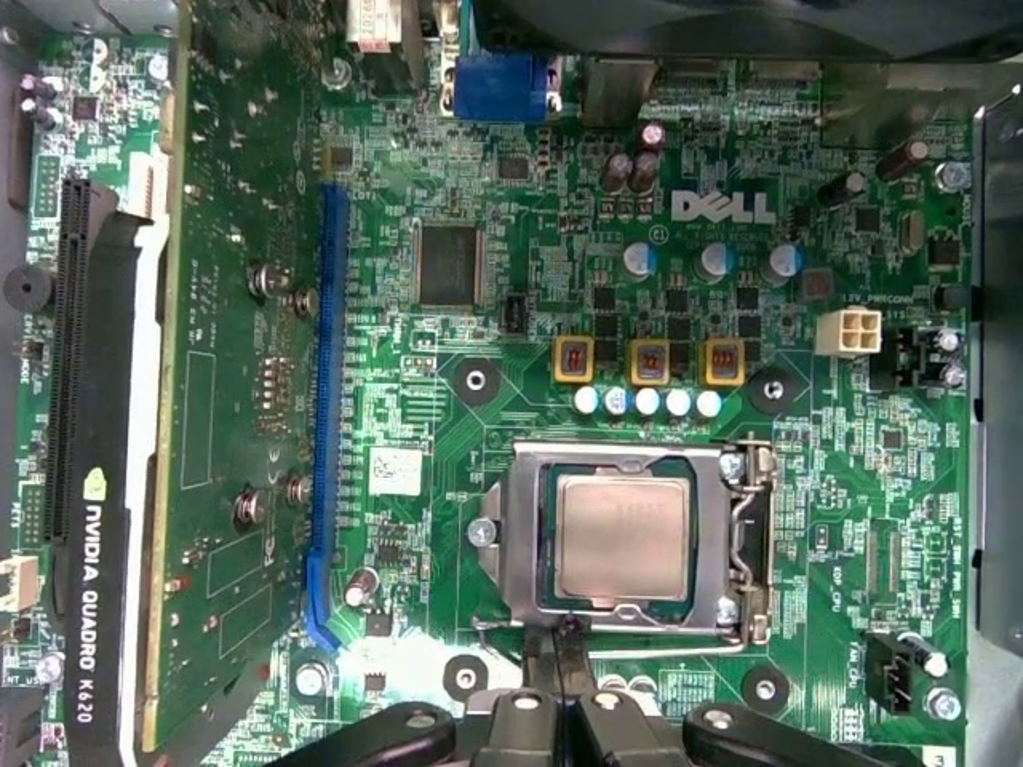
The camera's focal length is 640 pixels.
- What's the depth to the green motherboard seen at column 481, row 288? Measure in centimeters. Just the number.
= 16
- depth from camera for the graphics card seen at column 96, row 481
Measure in centimeters. Just the number.
= 9
- How broad is the cpu seen at column 624, row 539? Measure in centimeters. Just the number.
= 3
- Guess how far the cpu seen at column 624, row 539 is from the lens. Measure in centimeters. Just the number.
= 15
- how far apart the cpu seen at column 624, row 539 and the green motherboard seen at column 481, row 288
Measure in centimeters. Just the number.
= 7
